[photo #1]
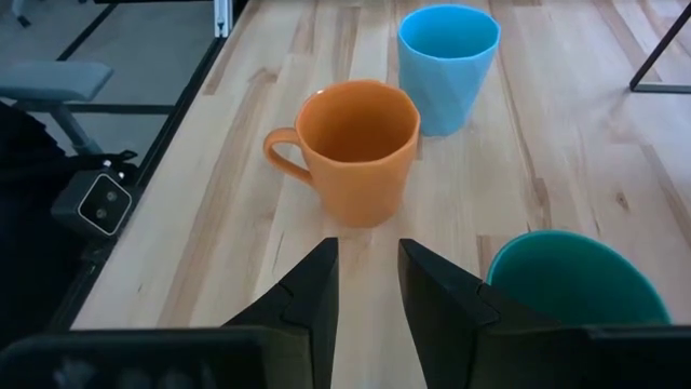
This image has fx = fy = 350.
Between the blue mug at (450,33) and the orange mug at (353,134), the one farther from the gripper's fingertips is the blue mug.
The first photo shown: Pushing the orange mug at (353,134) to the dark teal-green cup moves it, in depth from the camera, closer
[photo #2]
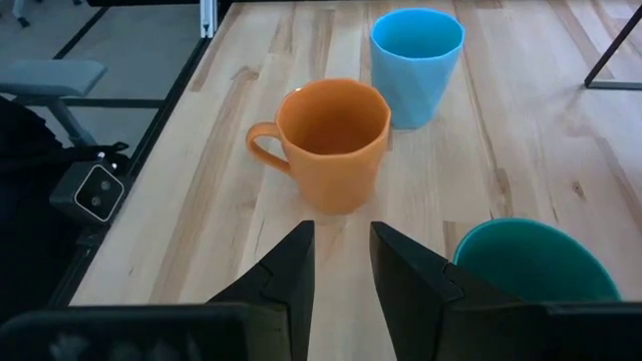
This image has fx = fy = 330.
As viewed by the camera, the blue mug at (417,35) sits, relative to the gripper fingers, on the right.
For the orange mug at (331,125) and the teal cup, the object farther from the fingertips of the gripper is the orange mug.
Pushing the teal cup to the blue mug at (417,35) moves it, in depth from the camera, farther
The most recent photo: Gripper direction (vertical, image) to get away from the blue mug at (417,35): down.
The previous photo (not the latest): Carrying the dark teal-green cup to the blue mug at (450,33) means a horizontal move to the left in the frame.
